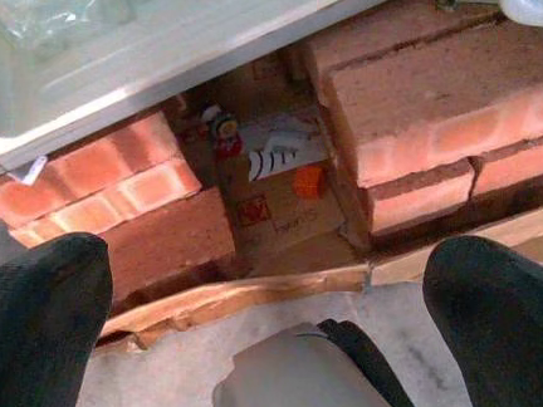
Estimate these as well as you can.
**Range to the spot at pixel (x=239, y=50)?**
42.4 cm

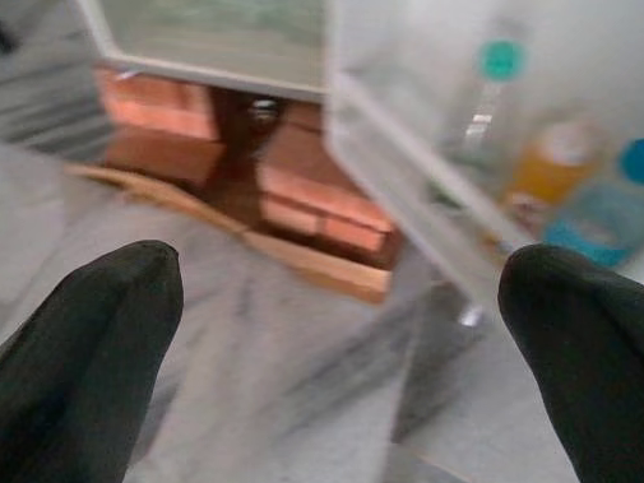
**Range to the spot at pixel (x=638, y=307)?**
7.0 cm

